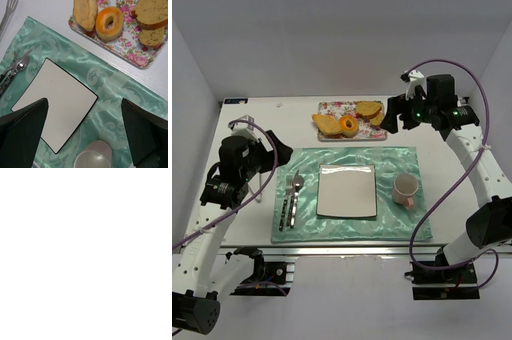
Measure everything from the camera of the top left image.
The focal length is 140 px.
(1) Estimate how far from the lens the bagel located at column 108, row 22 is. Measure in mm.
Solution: 416 millimeters
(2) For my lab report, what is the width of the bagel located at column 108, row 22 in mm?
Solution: 78 millimeters
